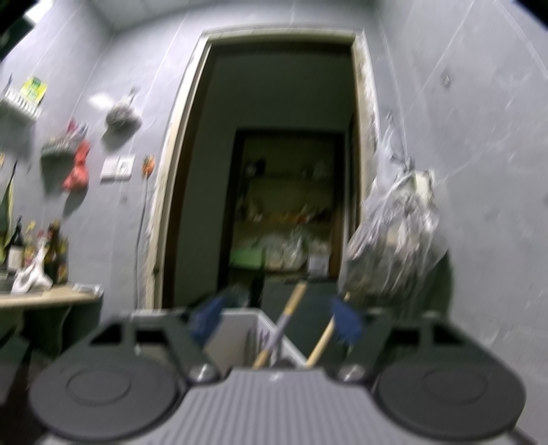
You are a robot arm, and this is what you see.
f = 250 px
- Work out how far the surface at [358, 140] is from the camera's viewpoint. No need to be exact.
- About 3 ft.
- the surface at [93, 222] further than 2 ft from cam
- Yes.
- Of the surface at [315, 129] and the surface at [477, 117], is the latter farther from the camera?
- No.
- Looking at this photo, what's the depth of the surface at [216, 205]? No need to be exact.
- About 6 ft.
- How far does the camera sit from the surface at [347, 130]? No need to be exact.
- About 6 ft.
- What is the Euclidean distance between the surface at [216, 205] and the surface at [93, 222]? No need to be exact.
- About 4 ft.
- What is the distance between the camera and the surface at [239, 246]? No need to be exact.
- About 7 ft.
